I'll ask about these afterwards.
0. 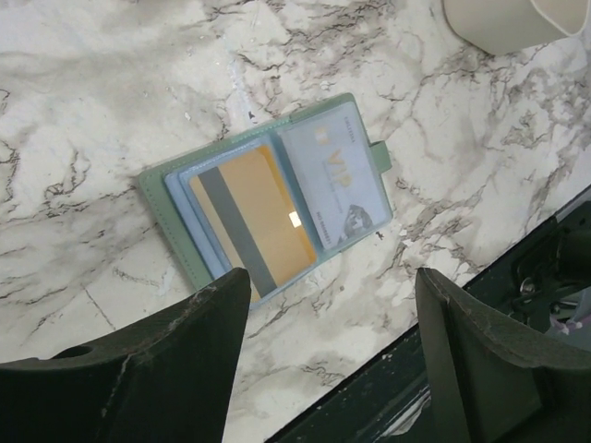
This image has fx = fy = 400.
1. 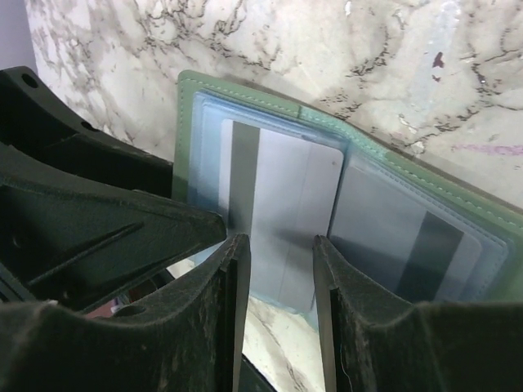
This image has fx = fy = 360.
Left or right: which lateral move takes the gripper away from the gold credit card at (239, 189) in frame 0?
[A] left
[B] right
B

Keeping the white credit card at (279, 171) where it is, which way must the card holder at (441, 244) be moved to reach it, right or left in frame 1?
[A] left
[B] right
A

